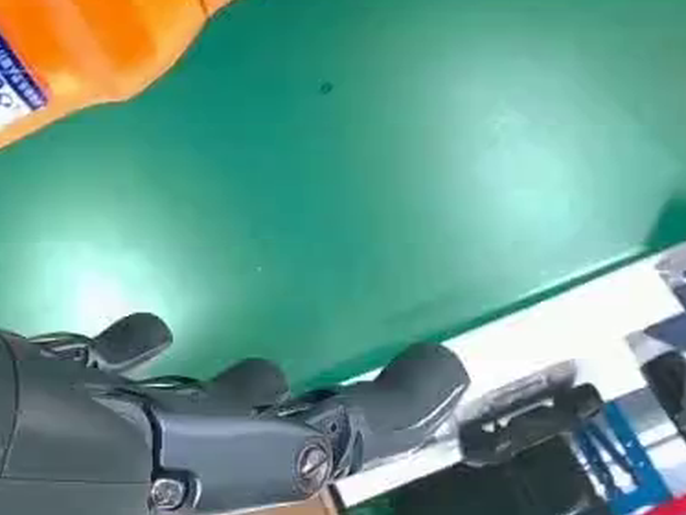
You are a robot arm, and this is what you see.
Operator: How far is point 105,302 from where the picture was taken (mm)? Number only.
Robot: 514
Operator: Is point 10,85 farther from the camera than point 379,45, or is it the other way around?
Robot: point 379,45
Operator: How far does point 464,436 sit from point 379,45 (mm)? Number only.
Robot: 804
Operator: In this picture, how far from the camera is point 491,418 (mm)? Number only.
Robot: 1090
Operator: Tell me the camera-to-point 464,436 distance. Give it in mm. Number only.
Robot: 1114
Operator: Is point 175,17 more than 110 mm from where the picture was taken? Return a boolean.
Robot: true
